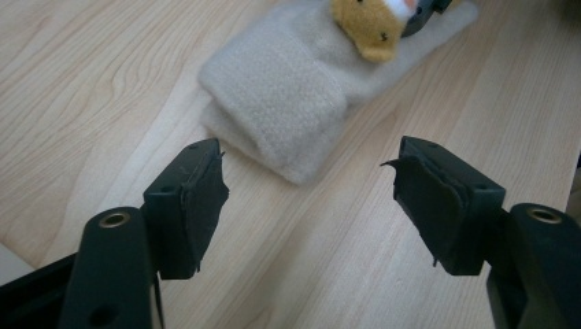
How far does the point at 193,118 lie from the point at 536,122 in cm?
23.5

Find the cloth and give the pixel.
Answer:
[288,89]

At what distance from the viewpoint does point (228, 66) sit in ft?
0.56

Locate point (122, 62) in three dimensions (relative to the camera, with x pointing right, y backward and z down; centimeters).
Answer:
(-11.1, -19.5, -6.7)

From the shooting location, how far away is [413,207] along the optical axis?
0.313ft

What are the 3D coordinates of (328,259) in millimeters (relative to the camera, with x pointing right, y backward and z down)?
(20, -161, 52)

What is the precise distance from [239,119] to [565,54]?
266mm

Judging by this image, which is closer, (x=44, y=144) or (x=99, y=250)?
(x=99, y=250)

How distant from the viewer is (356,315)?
0.500ft

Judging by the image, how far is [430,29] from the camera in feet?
0.75

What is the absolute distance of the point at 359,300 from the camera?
0.509 ft

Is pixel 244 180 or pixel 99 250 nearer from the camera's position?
pixel 99 250

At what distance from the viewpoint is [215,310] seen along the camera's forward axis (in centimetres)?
14.7

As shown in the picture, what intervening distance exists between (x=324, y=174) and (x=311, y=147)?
0.02 m

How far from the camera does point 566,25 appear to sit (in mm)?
250

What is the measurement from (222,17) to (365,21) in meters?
0.12

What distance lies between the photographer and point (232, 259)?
15.6 centimetres

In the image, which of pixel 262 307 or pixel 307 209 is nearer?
pixel 262 307
